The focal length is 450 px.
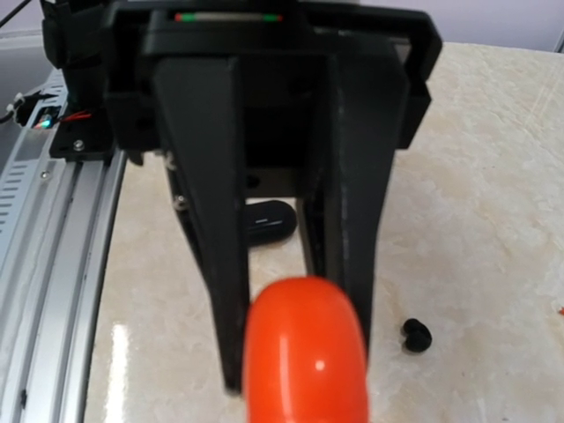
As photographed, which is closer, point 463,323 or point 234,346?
point 234,346

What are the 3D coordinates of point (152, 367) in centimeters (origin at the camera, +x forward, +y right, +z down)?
(30.7, -9.0, 11.2)

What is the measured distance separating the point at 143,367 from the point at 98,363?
0.034 metres

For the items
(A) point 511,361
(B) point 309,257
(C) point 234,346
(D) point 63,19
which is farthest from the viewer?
(D) point 63,19

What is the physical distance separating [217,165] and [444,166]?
0.418m

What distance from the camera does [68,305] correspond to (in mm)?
333

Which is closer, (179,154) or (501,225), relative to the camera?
(179,154)

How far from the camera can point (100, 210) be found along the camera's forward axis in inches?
15.78

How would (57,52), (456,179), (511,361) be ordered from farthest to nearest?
(456,179) > (57,52) > (511,361)

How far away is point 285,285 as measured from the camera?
7.8 centimetres

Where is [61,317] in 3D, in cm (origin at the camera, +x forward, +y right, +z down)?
(32.5, -16.8, 8.3)

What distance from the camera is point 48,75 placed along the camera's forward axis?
0.552 meters

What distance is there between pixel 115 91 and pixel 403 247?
31.8 centimetres

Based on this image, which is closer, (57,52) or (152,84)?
(152,84)

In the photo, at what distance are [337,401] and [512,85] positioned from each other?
2.183 ft

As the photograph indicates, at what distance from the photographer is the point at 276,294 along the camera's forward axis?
0.077 m

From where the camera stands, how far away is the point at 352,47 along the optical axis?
0.111 m

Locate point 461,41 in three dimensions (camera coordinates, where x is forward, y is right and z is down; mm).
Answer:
(734, 325, -300)

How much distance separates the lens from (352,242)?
0.326ft

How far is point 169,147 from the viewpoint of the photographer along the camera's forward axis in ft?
0.325

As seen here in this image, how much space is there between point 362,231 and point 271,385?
0.045 metres

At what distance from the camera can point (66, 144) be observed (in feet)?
1.453

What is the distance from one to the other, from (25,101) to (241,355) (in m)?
0.543
